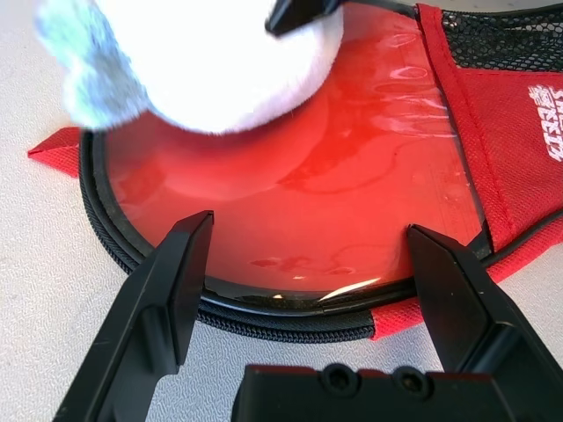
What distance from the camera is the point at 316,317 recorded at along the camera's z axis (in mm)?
121

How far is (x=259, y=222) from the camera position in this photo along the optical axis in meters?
0.141

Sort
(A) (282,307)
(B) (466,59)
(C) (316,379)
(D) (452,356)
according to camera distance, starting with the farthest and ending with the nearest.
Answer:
(B) (466,59) → (A) (282,307) → (D) (452,356) → (C) (316,379)

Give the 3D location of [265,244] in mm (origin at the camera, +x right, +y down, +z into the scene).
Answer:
(-6, 13, 137)

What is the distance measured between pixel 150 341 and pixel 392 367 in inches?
3.59

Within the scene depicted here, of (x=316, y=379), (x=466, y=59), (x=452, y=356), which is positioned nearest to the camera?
(x=316, y=379)

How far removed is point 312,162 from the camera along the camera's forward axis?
6.06 inches

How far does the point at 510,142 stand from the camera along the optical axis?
153mm

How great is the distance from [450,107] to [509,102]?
0.027 metres

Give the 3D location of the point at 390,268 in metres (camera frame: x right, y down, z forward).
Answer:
(0.042, 0.021, 0.133)

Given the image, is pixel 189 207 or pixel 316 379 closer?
pixel 316 379

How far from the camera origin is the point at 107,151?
0.155 m

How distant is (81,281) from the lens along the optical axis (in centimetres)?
13.9

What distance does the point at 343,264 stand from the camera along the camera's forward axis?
134 mm

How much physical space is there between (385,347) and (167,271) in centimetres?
8.9

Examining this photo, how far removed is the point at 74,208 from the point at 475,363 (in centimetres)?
15.8

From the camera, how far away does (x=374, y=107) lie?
16.7 cm

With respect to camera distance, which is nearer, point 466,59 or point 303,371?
point 303,371

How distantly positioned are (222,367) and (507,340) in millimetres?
96

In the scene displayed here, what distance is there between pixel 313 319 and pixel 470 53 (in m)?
0.159

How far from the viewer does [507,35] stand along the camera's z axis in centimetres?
18.3

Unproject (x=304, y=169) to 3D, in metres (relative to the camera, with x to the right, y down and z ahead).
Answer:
(0.010, -0.019, 0.152)

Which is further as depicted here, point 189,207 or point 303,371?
point 189,207
